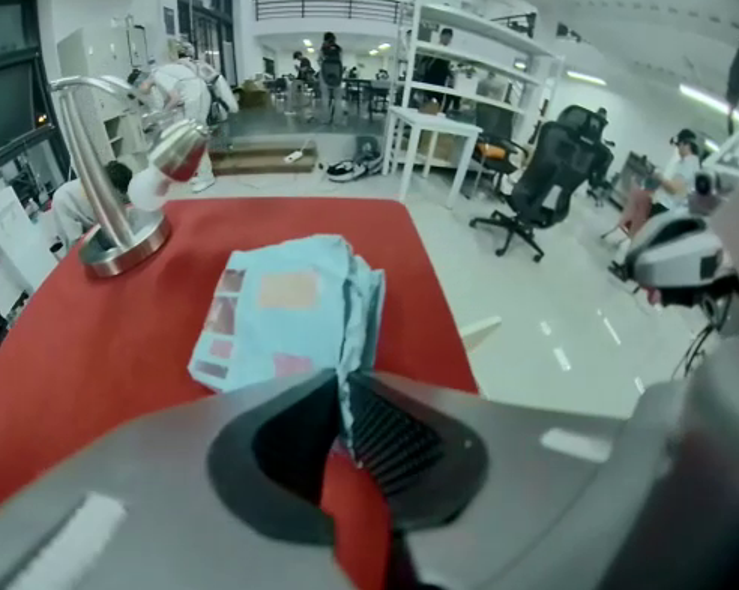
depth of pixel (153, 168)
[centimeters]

around 14 centimeters

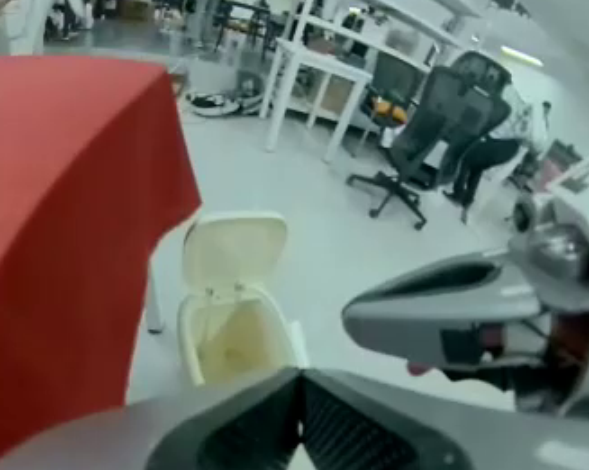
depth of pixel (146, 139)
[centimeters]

around 32 centimeters

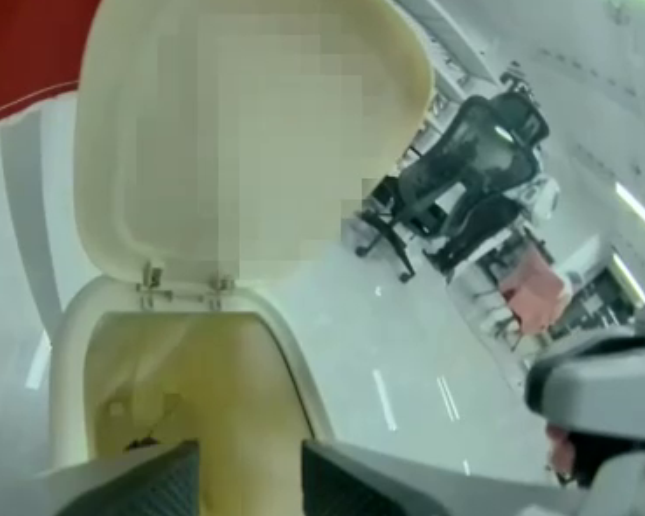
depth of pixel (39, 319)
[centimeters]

around 35 centimeters

